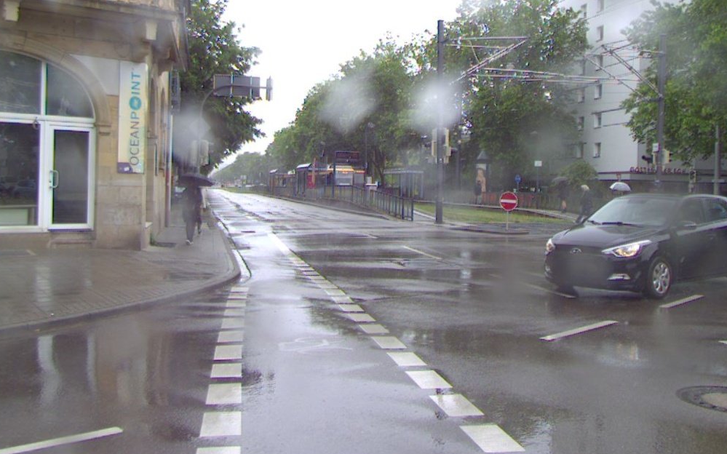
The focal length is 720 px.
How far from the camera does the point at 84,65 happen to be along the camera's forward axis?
1381 cm

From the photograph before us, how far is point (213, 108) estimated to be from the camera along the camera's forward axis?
42.1m

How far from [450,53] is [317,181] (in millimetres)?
24826

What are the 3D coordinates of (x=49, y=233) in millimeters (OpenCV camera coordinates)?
(-6257, 133, 13903)

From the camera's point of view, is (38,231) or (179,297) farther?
(38,231)

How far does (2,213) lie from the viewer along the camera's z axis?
1349cm

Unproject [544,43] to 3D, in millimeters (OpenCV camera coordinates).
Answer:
(17380, -17077, 69491)

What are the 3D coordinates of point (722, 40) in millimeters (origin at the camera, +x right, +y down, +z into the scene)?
(22189, -11193, 45272)

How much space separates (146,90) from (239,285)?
848 centimetres

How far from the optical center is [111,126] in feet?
46.7

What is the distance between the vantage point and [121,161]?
1440cm

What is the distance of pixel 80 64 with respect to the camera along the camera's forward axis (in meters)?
13.7

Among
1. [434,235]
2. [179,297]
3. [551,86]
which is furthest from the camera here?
[551,86]

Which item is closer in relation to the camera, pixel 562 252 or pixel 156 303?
pixel 156 303

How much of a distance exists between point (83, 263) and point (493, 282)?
47.1ft

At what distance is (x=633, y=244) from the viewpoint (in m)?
10.9

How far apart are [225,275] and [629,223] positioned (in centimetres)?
625

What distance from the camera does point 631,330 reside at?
1057 centimetres

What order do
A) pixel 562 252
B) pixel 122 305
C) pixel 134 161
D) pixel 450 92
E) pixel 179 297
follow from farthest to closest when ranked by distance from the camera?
pixel 450 92, pixel 134 161, pixel 562 252, pixel 179 297, pixel 122 305

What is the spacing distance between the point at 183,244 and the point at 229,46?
29662 millimetres

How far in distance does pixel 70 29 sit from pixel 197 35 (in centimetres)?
3068

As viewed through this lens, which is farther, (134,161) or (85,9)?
(134,161)

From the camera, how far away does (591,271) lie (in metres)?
10.9
